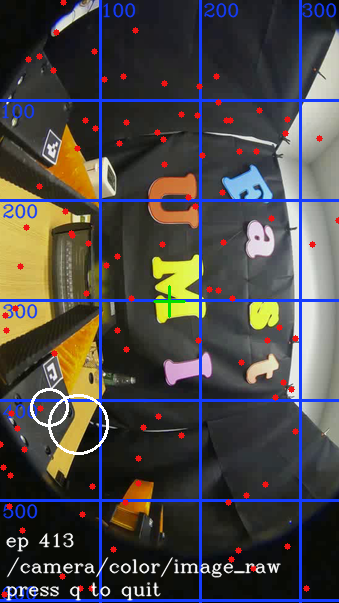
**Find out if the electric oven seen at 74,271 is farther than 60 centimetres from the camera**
no

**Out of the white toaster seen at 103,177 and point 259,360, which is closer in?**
the white toaster seen at 103,177

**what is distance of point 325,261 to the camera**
119.9 centimetres

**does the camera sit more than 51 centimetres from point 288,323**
yes

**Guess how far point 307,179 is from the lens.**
112.1 centimetres

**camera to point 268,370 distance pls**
105.7 centimetres

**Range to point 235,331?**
102.9 centimetres

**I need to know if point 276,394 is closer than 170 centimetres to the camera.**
yes

